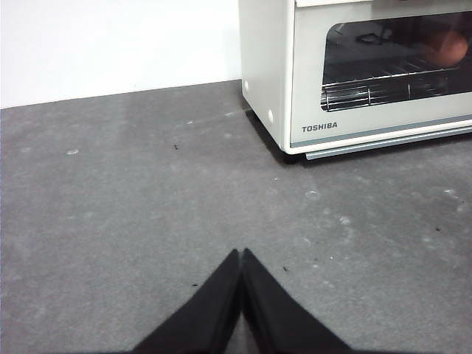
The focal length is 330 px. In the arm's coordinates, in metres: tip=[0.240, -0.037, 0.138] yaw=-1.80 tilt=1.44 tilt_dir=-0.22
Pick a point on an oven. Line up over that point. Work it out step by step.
Oven: pixel (269, 74)
Where the gripper would land: below the picture
Offset right in the picture ≈ 0.032 m
Offset up in the picture ≈ 0.294 m
Picture right, in the arm's axes = (cos(yaw), sin(yaw)) = (cos(-1.80), sin(-1.80)) = (-0.227, -0.974)
Picture up, in the arm's axes = (-sin(yaw), cos(yaw)) = (0.974, -0.227)
Move = offset right × picture right + offset up × picture up = 0.032 × (-0.227, -0.974) + 0.294 × (0.974, -0.227) = (0.279, -0.098) m
Goal = tip + move = (0.240, -0.037) + (0.279, -0.098) = (0.519, -0.135) m
Distance to move = √(0.279² + (-0.098)²) = 0.296 m
Already lined up (within 0.02 m)? 0.296 ≥ 0.02, so no
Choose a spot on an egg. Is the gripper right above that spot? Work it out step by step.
Egg: pixel (448, 49)
Where the gripper would land: below the picture
Offset right in the picture ≈ 0.223 m
Offset up in the picture ≈ 0.286 m
Picture right, in the arm's axes = (cos(yaw), sin(yaw)) = (cos(-1.80), sin(-1.80)) = (-0.227, -0.974)
Picture up, in the arm's axes = (-sin(yaw), cos(yaw)) = (0.974, -0.227)
Move = offset right × picture right + offset up × picture up = 0.223 × (-0.227, -0.974) + 0.286 × (0.974, -0.227) = (0.228, -0.282) m
Goal = tip + move = (0.240, -0.037) + (0.228, -0.282) = (0.468, -0.319) m
Distance to move = √(0.228² + (-0.282)²) = 0.363 m
Lined up (within 0.02 m)? 0.363 ≥ 0.02, so no
